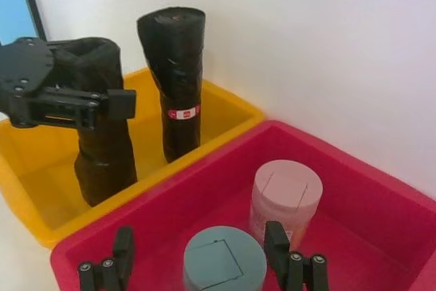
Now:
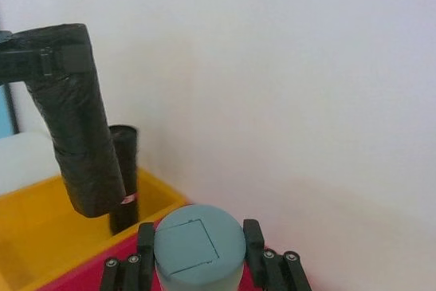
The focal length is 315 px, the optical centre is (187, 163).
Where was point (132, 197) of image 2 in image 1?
[194, 111]
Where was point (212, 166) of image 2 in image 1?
[313, 63]
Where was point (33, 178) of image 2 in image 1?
hidden
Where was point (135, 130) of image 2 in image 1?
[201, 13]
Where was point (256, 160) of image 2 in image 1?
[400, 45]
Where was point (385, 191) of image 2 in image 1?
out of view
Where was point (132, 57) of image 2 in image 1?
out of view
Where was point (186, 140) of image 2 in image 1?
[272, 28]
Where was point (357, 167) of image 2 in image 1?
out of view
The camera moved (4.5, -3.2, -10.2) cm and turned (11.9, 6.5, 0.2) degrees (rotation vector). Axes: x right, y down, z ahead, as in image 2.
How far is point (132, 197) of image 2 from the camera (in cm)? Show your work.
In image 1: (194, 111)
Lens distortion: small
With the camera's turn undone = (194, 111) rotated by (-11.9, -6.5, -0.2) degrees = (158, 177)
Shift in x = 158 − 132 = 26 px
Pixels from centre = 158 − 187 = -29 px
Depth = (focal length × move right − pixels from centre × move ahead) / shift = (315 × 4.5 − (-29) × (-10.2)) / 26 = (1417.5 − 295.8) / 26 = 1121.7 / 26 = 43.1 cm
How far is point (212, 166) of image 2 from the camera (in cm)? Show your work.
In image 1: (313, 63)
Lens distortion: small
With the camera's turn undone = (313, 63) rotated by (-11.9, -6.5, -0.2) degrees = (269, 133)
Shift in x = 269 − 212 = 57 px
Pixels from centre = 269 − 187 = 82 px
Depth = (focal length × move right − pixels from centre × move ahead) / shift = (315 × 4.5 − 82 × (-10.2)) / 57 = (1417.5 − (-836.4)) / 57 = 2253.9 / 57 = 39.5 cm
